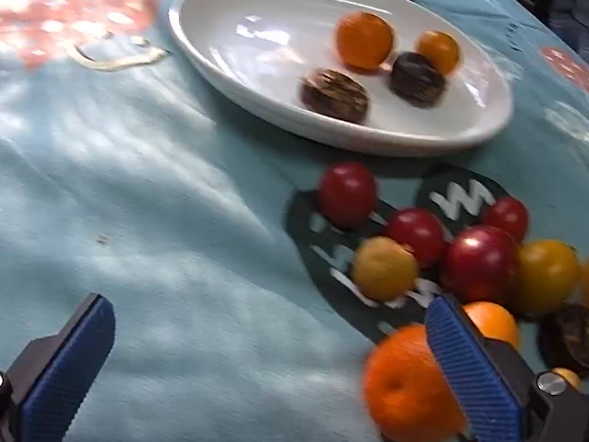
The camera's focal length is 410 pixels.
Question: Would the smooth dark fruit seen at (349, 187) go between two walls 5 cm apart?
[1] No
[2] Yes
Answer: [2]

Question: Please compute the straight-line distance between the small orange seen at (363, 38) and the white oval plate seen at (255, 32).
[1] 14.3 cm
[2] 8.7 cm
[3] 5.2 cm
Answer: [2]

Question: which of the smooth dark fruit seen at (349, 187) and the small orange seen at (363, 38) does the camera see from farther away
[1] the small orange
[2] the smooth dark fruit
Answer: [1]

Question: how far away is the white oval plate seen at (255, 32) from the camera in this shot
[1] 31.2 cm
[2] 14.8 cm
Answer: [1]

